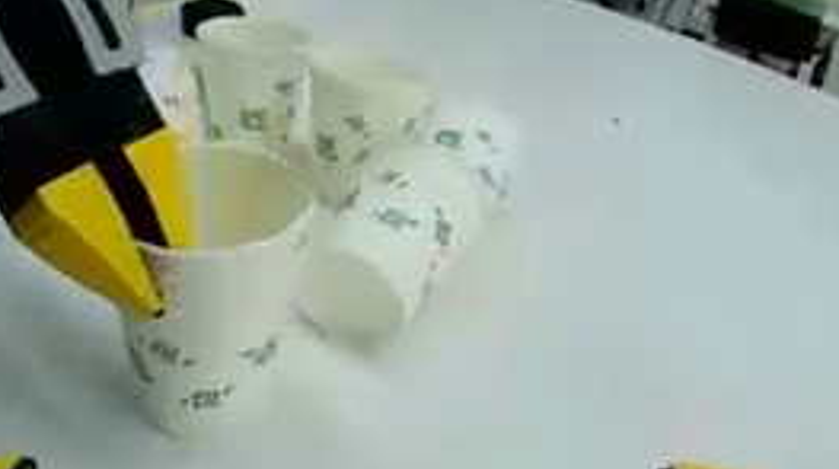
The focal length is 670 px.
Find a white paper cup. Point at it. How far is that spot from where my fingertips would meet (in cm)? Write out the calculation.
Where the fingertips would meet: pixel (397, 422), depth ≈ 12.8 cm
White paper cup: pixel (419, 212), depth ≈ 30.0 cm
Ahead = object depth - fingertip depth = 30.0 - 12.8 = 17.2 cm
Right of the fingertips ≈ 2.4 cm
Down from the fingertips ≈ -2.7 cm
Distance = sqrt(ahead^2 + right^2 + down^2) = sqrt(17.2^2 + 2.4^2 + (-2.7)^2) = 17.6 cm
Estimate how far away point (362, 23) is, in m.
0.802
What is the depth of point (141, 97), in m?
0.204
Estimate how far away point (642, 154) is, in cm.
55.3
